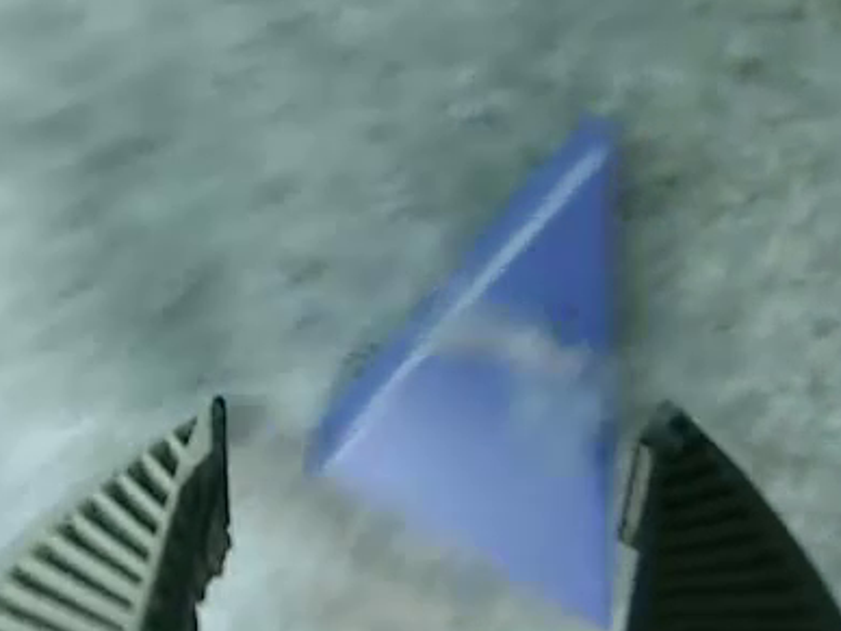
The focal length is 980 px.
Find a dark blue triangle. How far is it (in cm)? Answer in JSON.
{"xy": [510, 434], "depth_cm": 12.4}
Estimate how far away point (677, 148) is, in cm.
11.1
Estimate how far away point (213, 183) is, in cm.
11.2
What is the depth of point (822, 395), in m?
0.126
